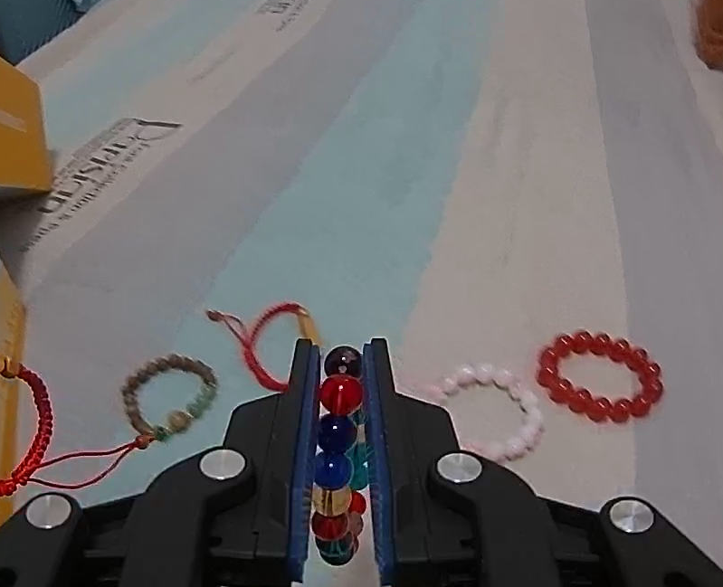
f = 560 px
estimated 3D distance, the spot at pixel (424, 237) to the spot at pixel (698, 134)	0.379 metres
distance camera to the spot at pixel (698, 134)	0.540 metres
the spot at pixel (506, 198) camera distance	0.467 metres
